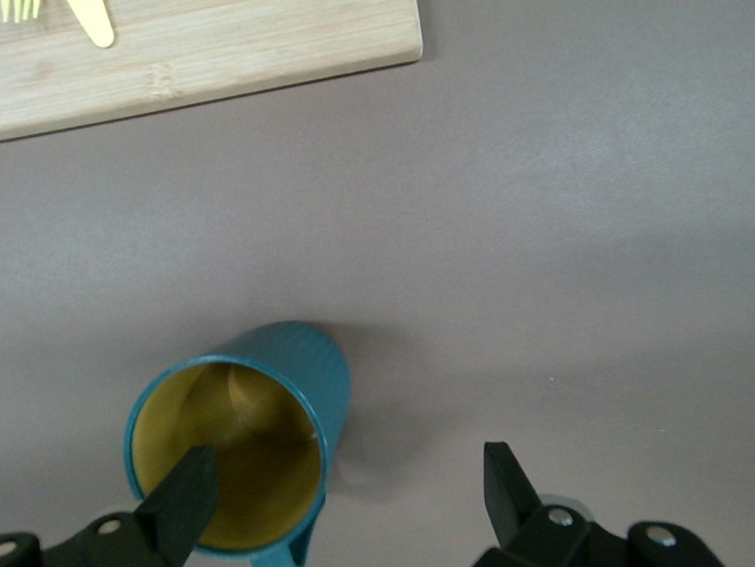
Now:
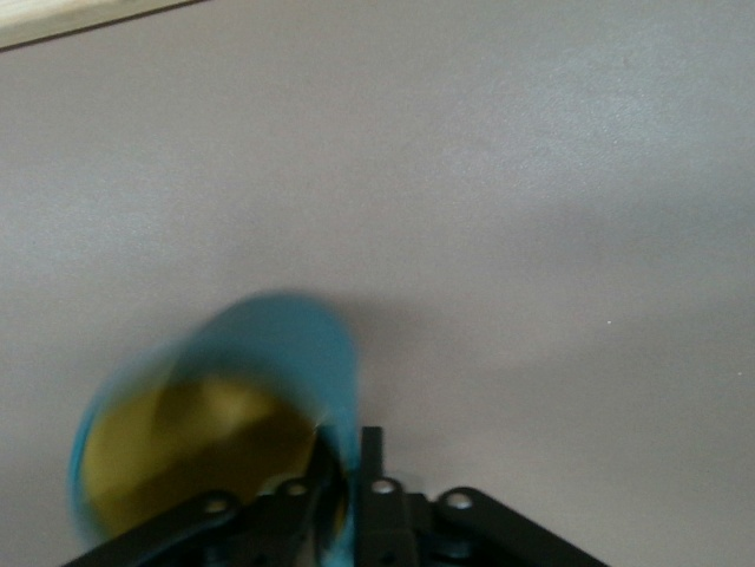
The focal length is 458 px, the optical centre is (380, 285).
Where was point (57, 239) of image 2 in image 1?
[105, 277]
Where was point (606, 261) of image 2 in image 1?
[551, 326]
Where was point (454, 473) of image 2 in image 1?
[415, 492]
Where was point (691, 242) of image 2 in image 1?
[623, 315]
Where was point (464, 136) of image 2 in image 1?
[437, 217]
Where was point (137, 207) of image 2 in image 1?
[170, 256]
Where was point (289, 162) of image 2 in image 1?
[294, 229]
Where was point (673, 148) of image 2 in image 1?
[610, 236]
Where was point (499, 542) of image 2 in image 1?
on the gripper
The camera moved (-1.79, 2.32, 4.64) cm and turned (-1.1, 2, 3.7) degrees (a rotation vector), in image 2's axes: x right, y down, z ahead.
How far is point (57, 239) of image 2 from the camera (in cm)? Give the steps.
Match in image 1: (105, 277)
Lens distortion: small
Without the rotation = (105, 277) rotated by (1.1, -2, -3.7) degrees = (83, 287)
Disparity in y = 287 - 239 = 48 px
Pixels from centre = 287 - 285 = 2 px
Depth = (focal length * move down - pixels from centre * move ahead) / disparity = (458 * 2.32 - 2 * 4.64) / 48 = (1062.56 - 9.28) / 48 = 1053.28 / 48 = 21.9 cm
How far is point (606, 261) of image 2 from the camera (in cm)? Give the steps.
Match in image 1: (551, 326)
Lens distortion: small
Without the rotation = (551, 326) rotated by (1.1, -2, -3.7) degrees = (535, 306)
Disparity in x = 535 - 606 = -71 px
Pixels from centre = 535 - 380 = 155 px
Depth = (focal length * move right - pixels from centre * move ahead) / disparity = (458 * (-1.79) - 155 * 4.64) / (-71) = (-819.82 - 719.2) / (-71) = -1539.02 / (-71) = 21.7 cm
